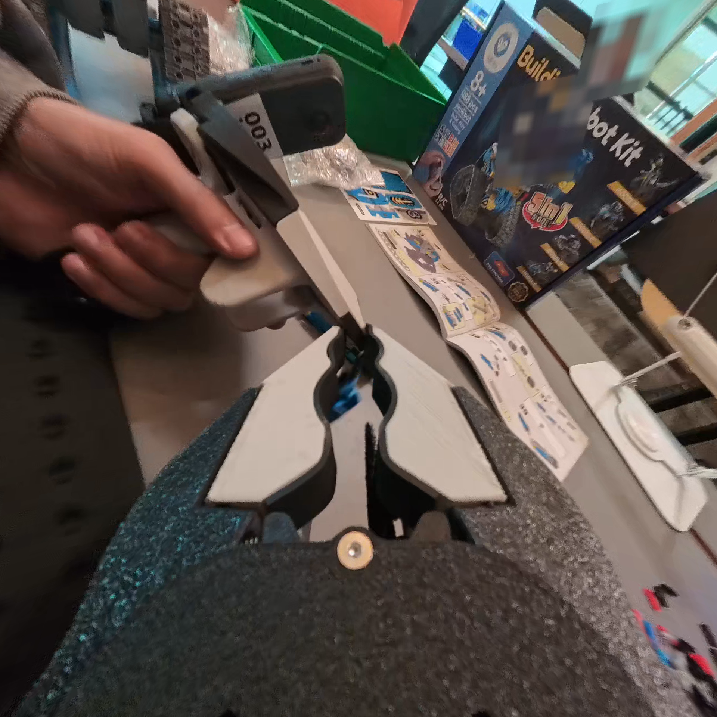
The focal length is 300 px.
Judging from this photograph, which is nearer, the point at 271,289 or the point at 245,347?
the point at 271,289

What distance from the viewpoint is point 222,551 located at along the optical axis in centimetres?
5.2

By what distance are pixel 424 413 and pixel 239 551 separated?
0.177ft

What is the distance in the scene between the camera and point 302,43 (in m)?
0.487

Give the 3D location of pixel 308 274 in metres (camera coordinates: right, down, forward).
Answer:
(-0.023, -0.038, 0.136)

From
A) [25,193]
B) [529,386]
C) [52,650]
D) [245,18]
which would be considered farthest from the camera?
[245,18]

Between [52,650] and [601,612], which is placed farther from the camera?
[52,650]

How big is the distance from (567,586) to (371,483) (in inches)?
6.79

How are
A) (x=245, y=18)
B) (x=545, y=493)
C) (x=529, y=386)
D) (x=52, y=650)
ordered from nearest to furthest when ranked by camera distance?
(x=545, y=493)
(x=52, y=650)
(x=529, y=386)
(x=245, y=18)

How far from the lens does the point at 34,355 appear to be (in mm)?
147

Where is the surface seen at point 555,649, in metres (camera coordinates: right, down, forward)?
(0.027, 0.040, 0.041)

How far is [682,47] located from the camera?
277.9 centimetres

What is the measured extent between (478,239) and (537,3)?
199.9cm

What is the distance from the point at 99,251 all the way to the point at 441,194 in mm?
515

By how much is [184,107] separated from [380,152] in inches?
18.06

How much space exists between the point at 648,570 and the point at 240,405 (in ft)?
1.427

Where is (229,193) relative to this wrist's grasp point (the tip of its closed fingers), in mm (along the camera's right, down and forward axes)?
(-66, -70, 3)

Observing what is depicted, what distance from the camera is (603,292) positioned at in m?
3.283

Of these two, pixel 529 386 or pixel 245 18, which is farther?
pixel 245 18

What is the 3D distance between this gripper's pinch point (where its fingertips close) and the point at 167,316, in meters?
0.144

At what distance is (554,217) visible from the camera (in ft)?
1.294

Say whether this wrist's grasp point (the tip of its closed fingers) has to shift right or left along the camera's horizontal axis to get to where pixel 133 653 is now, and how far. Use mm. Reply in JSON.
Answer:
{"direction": "left", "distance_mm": 30}

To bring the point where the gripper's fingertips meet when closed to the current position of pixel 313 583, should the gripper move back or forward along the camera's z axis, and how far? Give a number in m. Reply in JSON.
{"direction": "back", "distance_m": 0.105}

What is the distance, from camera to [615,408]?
443 mm

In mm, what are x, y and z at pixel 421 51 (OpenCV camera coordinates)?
(190, -919, 902)

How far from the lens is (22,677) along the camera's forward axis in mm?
101

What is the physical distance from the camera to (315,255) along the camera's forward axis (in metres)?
0.136
